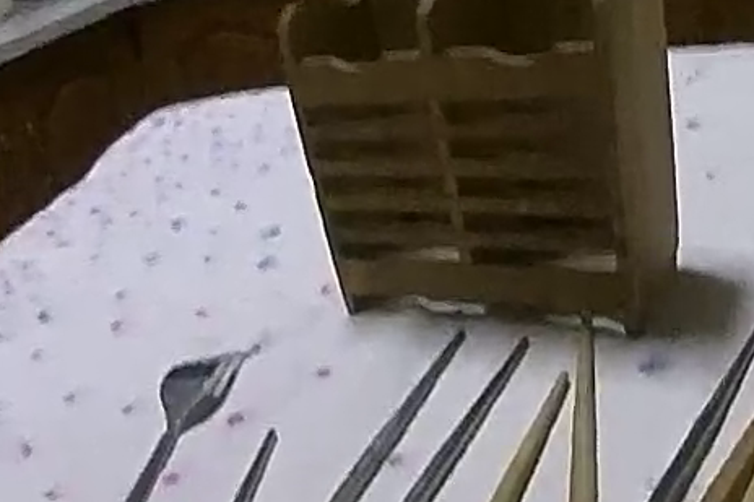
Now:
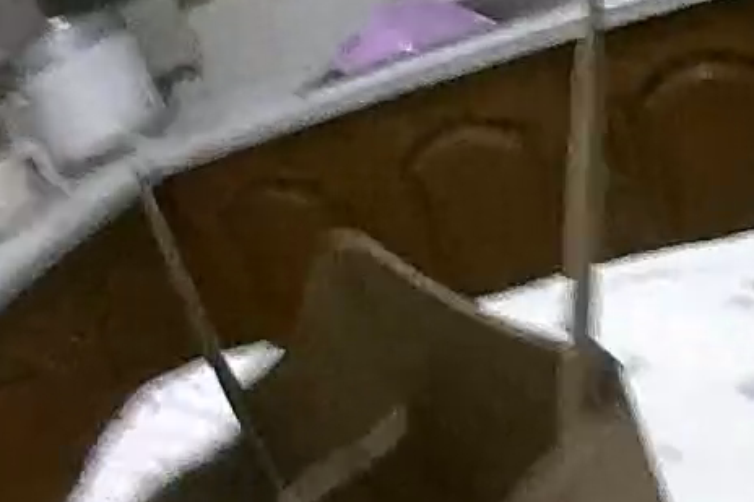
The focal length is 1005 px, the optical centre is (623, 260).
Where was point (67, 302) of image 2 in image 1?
[29, 94]
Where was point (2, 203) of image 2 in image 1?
out of view
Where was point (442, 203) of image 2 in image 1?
hidden
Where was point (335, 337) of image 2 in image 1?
out of view
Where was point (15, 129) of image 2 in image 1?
out of view
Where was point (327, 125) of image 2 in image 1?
out of view
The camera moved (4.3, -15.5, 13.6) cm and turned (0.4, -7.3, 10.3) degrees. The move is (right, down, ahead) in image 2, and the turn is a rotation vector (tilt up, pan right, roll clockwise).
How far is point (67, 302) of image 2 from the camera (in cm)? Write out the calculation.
Same point in image 1: (29, 94)
Lens distortion: too large to triangulate
Depth ≈ 128.7 cm
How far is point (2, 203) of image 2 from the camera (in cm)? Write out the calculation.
Same point in image 1: out of view, so can't triangulate
Depth ≈ 143.3 cm
